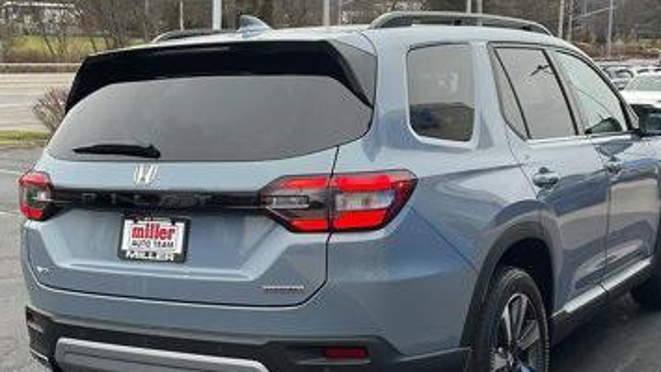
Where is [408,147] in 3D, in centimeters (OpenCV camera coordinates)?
(28, -14, 384)

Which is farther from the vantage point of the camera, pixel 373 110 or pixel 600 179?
pixel 600 179

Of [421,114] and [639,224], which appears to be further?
[639,224]

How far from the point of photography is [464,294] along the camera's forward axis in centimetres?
396

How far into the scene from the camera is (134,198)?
385 cm

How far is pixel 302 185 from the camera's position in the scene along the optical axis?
3.60m

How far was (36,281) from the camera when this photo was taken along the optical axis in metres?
4.19

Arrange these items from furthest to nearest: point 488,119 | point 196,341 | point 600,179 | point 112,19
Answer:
point 112,19 → point 600,179 → point 488,119 → point 196,341

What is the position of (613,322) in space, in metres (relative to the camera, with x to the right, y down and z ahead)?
(1.79, 0.87, 6.68)

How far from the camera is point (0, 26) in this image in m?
62.3

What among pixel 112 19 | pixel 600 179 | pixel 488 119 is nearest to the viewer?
pixel 488 119

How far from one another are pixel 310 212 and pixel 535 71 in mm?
2034

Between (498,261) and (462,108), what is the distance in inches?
25.2

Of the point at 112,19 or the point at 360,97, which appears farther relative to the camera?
the point at 112,19

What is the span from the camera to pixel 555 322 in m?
4.90

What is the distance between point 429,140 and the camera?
3971 mm

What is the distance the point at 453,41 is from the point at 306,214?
4.35 ft

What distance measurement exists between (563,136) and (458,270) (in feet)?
4.99

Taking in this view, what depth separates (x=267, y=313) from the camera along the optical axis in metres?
3.63

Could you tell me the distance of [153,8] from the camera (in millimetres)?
68725

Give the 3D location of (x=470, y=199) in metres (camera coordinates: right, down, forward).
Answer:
(0.53, 0.05, 4.03)

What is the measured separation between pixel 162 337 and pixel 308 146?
2.89 feet

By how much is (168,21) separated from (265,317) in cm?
6882
